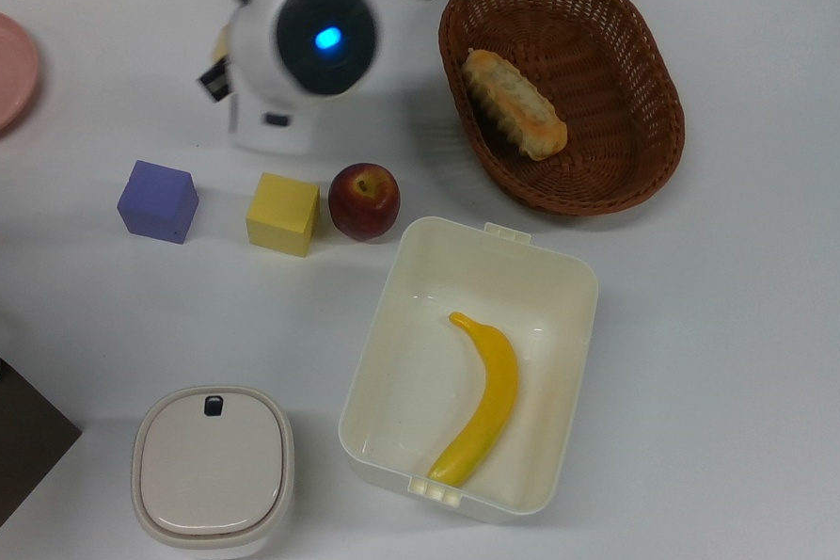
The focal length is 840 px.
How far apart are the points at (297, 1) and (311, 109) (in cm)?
16.4
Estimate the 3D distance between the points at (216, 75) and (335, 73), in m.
0.271
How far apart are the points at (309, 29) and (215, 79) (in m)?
0.267
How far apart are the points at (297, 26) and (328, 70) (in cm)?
3.3
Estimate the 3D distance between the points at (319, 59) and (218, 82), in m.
0.263
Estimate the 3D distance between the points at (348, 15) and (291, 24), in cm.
3.6
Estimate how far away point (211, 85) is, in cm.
76.6
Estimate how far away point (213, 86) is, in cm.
76.6
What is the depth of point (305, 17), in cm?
51.2
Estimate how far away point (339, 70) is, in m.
0.530
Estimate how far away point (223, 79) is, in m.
0.759
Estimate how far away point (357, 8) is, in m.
0.519
